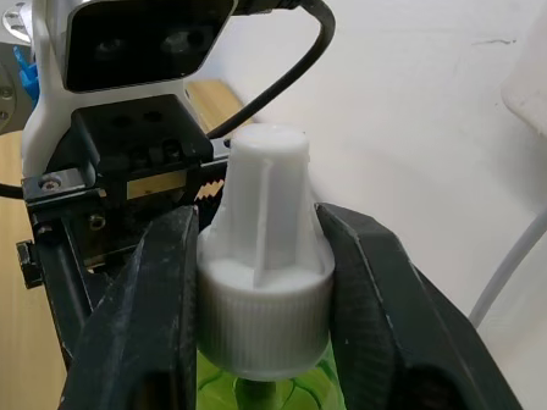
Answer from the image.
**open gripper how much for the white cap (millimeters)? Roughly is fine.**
about 23 mm

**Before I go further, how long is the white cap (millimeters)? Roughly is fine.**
about 45 mm

